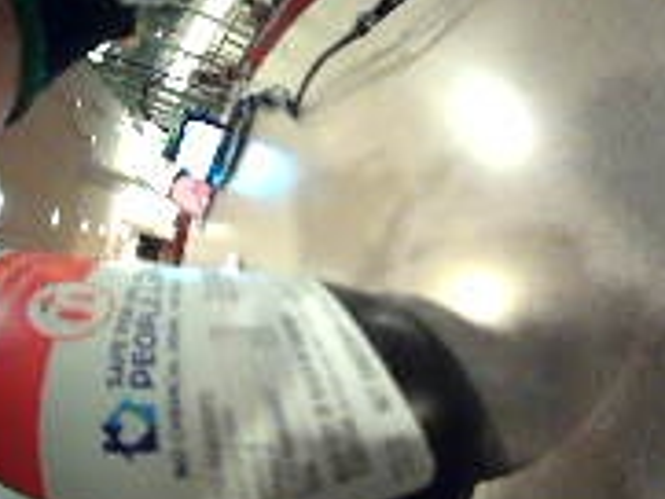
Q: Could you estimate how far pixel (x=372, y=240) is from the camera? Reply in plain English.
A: 12 cm or so.
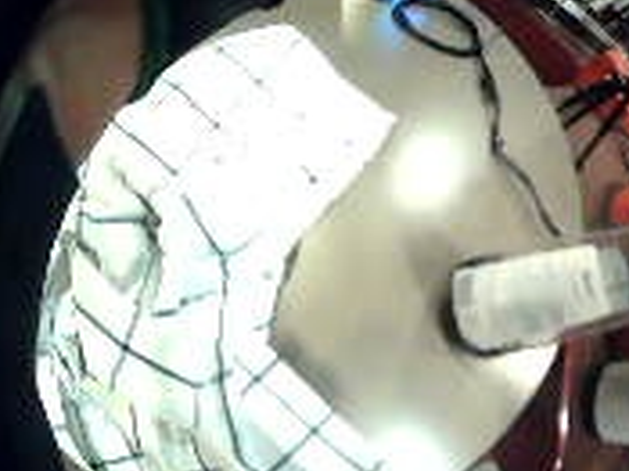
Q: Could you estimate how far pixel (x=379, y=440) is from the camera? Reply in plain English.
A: 18 cm or so.
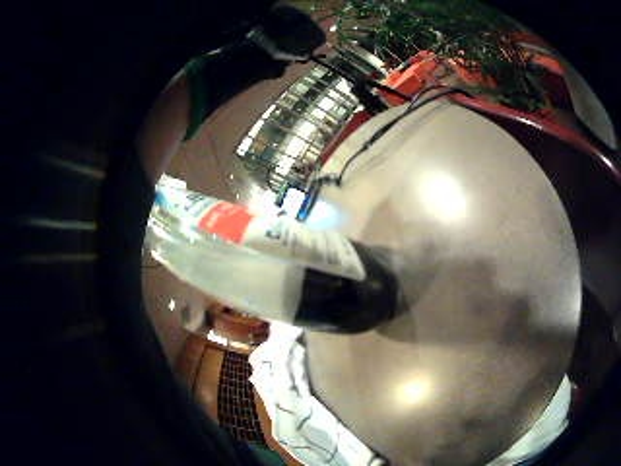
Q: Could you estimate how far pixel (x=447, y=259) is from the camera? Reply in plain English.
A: 7 cm or so.
